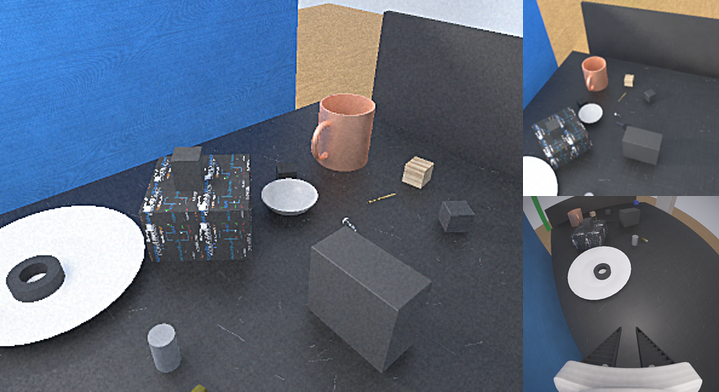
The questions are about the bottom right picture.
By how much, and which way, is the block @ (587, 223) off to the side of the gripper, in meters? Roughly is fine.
0.16 meters to the left
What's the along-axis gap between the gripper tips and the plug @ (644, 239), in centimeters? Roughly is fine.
~27 centimeters
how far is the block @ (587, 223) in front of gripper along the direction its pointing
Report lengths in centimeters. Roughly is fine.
~16 centimeters
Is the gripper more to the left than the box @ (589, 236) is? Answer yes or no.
no
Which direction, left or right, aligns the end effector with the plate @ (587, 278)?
left
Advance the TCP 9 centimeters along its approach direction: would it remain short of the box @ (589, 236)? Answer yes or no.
yes
